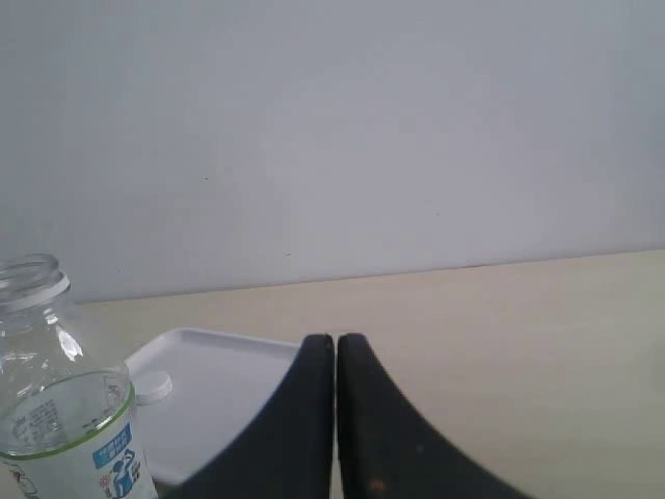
Looking at the spot at (543,347) and the spot at (65,132), the camera sits closer to the spot at (543,347).
Seen from the camera, of the spot at (284,454) and the spot at (159,455) the further one is the spot at (159,455).
The segment joining the spot at (431,404) and the spot at (426,260) has a length of 28.5 centimeters.
The depth at the spot at (493,345) is 52.3 centimeters.
Between the spot at (159,455) and the spot at (284,454), the distance is 41.7 centimeters.
Of the spot at (426,260) and the spot at (431,404), the camera is farther from the spot at (426,260).
